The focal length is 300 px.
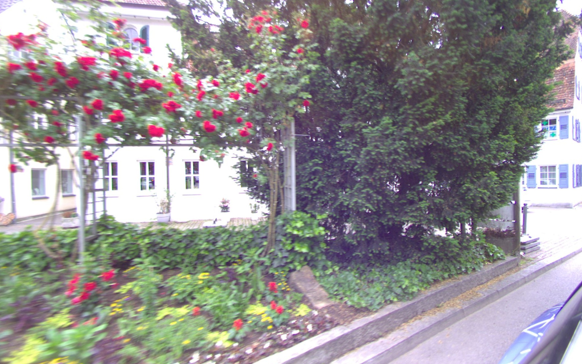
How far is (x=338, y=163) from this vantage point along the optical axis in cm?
397

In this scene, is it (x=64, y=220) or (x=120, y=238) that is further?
(x=64, y=220)

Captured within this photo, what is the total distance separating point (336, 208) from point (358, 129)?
1022mm

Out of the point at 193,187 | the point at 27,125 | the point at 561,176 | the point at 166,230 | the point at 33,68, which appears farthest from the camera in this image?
the point at 561,176

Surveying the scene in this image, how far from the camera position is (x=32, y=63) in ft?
9.90

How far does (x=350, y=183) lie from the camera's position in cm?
402

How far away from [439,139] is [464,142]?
0.28 m

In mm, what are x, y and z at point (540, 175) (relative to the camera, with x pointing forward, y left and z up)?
(18409, -15007, 376)

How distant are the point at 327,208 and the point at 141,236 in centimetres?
707

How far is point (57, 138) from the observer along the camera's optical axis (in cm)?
324

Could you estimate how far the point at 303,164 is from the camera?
13.2 feet

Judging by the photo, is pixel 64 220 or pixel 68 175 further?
pixel 64 220

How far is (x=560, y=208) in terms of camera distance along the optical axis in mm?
16100

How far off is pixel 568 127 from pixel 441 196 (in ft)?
63.3

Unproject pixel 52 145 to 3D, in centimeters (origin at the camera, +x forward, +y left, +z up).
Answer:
(337, 266, 39)

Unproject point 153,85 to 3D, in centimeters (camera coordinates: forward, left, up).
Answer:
(313, 142, 96)

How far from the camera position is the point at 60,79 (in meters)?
3.20

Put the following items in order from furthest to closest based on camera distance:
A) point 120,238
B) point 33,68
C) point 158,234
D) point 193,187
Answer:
point 193,187 > point 158,234 > point 120,238 > point 33,68

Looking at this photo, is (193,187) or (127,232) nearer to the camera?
(127,232)

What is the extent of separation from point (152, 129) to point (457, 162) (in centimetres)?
364

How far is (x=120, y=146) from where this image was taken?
142 inches

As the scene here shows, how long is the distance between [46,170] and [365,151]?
15588 mm

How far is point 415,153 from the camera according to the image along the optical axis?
11.3 ft
